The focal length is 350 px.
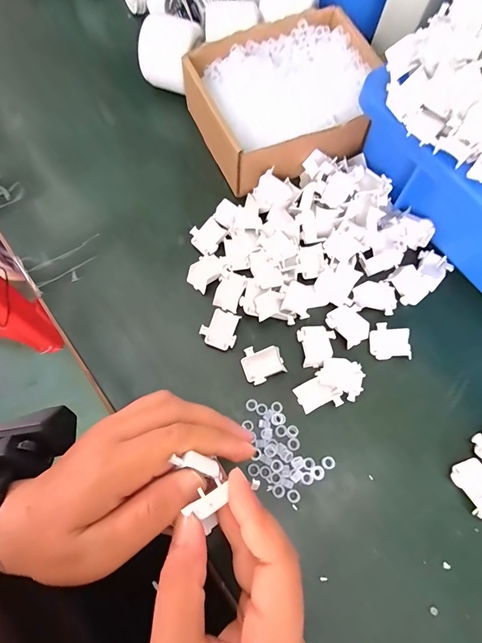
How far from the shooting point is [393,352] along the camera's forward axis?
28.5 centimetres

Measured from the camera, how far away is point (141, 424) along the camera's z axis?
0.622 feet

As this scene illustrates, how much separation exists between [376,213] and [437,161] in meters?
0.053

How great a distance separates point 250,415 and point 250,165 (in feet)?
0.699

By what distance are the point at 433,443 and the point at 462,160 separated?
20.1 centimetres

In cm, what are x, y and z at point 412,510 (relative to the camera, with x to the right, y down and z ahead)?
(12.3, 13.7, 24.8)

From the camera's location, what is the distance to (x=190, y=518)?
0.168 m

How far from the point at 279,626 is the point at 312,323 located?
0.204 meters

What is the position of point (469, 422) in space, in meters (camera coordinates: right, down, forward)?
(0.174, 0.078, 0.271)

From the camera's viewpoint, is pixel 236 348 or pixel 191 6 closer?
pixel 236 348

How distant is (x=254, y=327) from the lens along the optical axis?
296 mm

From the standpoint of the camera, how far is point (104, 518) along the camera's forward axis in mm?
164

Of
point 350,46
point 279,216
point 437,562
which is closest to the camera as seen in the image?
point 437,562

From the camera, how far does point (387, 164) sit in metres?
0.315

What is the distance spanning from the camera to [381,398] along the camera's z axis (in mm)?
274

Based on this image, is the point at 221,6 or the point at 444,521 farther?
the point at 221,6

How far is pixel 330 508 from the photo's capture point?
9.59 inches

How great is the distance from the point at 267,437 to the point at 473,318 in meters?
0.205

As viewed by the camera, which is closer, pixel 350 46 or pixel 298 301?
pixel 298 301

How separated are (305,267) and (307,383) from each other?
0.104 meters

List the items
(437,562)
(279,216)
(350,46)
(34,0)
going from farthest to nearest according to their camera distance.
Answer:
(34,0)
(350,46)
(279,216)
(437,562)

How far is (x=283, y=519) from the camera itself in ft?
0.784

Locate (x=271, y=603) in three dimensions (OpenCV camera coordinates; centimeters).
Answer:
(1.3, 12.1, 14.2)
